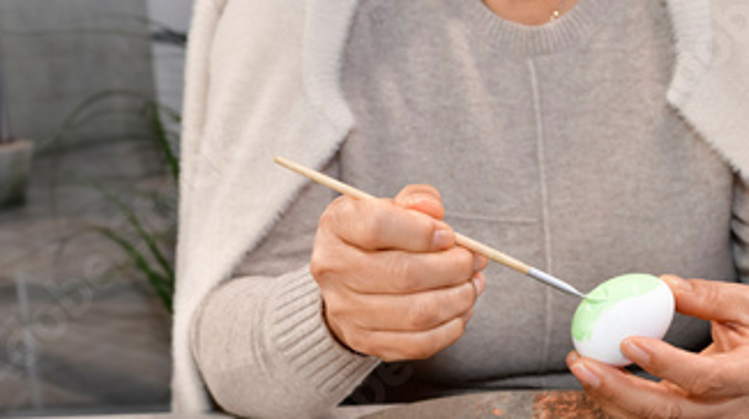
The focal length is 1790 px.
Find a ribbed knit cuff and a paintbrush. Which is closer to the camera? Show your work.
Ribbed knit cuff: pixel (312, 339), depth ~ 100.6 cm
Paintbrush: pixel (457, 235), depth ~ 90.9 cm
Compare the depths: 90.9 < 100.6
Closer: paintbrush
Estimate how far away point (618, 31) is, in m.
1.160
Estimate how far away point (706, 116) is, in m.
1.134
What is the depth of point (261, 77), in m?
1.143
